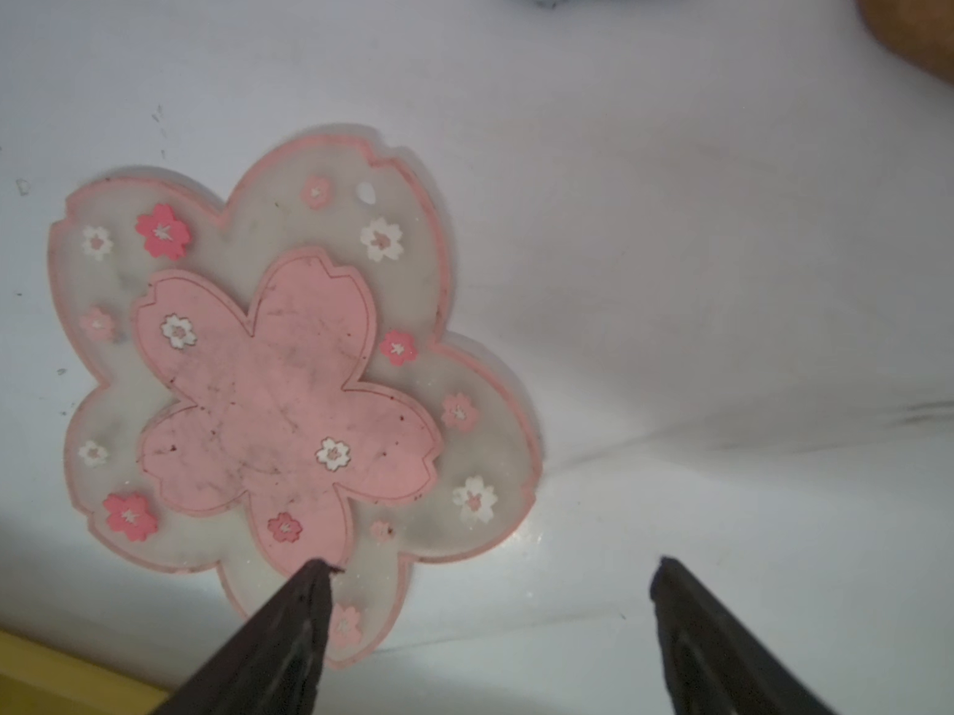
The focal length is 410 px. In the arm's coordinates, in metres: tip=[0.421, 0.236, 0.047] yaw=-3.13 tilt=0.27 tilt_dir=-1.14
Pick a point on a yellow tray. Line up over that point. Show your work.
Yellow tray: pixel (1, 699)
Where the gripper would land: (495, 502)
Error right in the picture ≈ -0.204 m
Error up in the picture ≈ -0.099 m
Picture right, in the arm's axes = (cos(yaw), sin(yaw)) = (cos(-3.13), sin(-3.13)) = (-1.000, -0.012)
Picture up, in the arm's axes = (-sin(yaw), cos(yaw)) = (0.012, -1.000)
Move = error right × picture right + error up × picture up = -0.204 × (-1.000, -0.012) + (-0.099) × (0.012, -1.000) = (0.203, 0.101) m
Target = tip + move = (0.421, 0.236) + (0.203, 0.101) = (0.624, 0.337) m
Length of the move = √(0.203² + 0.101²) = 0.227 m
Lined up before the move (within 0.02 m)? 0.227 ≥ 0.02, so no
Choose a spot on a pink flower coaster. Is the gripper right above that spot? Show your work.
Pink flower coaster: pixel (284, 431)
Where the gripper would land: (495, 502)
Error right in the picture ≈ -0.066 m
Error up in the picture ≈ 0.019 m
Picture right, in the arm's axes = (cos(yaw), sin(yaw)) = (cos(-3.13), sin(-3.13)) = (-1.000, -0.012)
Picture up, in the arm's axes = (-sin(yaw), cos(yaw)) = (0.012, -1.000)
Move = error right × picture right + error up × picture up = -0.066 × (-1.000, -0.012) + 0.019 × (0.012, -1.000) = (0.066, -0.018) m
Target = tip + move = (0.421, 0.236) + (0.066, -0.018) = (0.487, 0.218) m
Length of the move = √(0.066² + (-0.018)²) = 0.068 m
Lined up (within 0.02 m)? 0.068 ≥ 0.02, so no
